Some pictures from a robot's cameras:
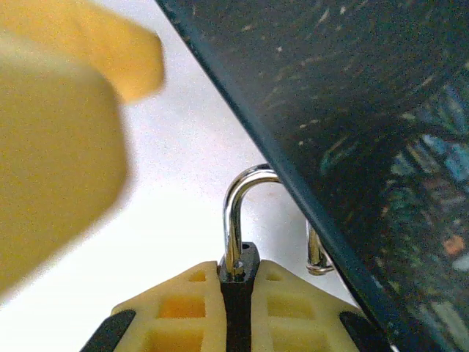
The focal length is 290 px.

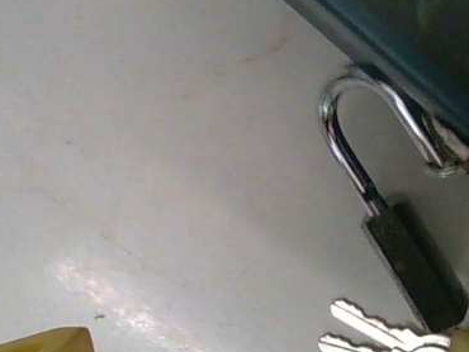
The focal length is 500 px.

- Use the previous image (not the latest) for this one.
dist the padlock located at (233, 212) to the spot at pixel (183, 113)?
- The vector from the padlock located at (233, 212) to the spot at pixel (183, 113) has a length of 3.0 inches.
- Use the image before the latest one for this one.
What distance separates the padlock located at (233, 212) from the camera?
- Looking through the camera, the padlock located at (233, 212) is about 3.2 inches away.
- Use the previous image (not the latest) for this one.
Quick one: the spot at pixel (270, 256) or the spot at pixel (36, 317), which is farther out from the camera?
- Looking at the spot at pixel (36, 317) and the spot at pixel (270, 256), the one further back is the spot at pixel (36, 317).
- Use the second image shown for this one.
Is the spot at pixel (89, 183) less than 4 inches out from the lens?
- No.
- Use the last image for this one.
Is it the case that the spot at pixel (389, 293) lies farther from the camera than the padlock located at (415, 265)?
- Yes.
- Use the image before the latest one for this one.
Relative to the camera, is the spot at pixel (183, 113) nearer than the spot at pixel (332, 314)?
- No.
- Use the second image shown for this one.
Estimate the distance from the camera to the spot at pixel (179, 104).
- The spot at pixel (179, 104) sits 5.9 inches from the camera.
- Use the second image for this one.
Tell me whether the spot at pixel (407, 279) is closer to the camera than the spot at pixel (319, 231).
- Yes.
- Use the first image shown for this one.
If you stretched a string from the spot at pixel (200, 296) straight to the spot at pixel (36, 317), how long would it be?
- Measured point to point, the spot at pixel (200, 296) and the spot at pixel (36, 317) are 6.2 inches apart.
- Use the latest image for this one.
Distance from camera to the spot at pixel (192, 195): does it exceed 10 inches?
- No.
